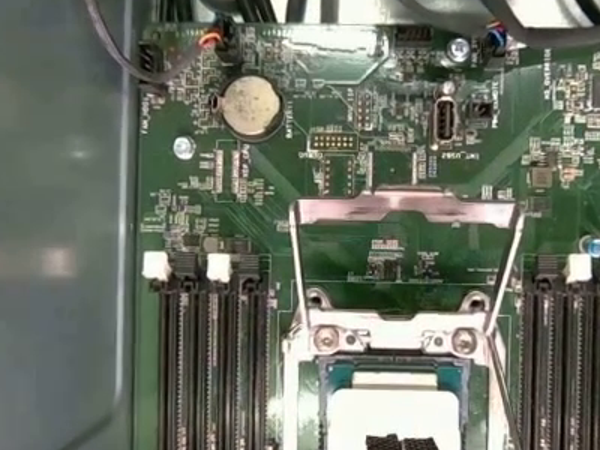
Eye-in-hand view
- the surface at (557,63) distance to camera (centimetres): 19.7
- the surface at (240,318) vs the surface at (44,300) farther: surface at (240,318)
- the surface at (230,279) z-depth (centimetres): 20.1
- sensor-to-surface at (348,20) distance (centimetres): 22.0
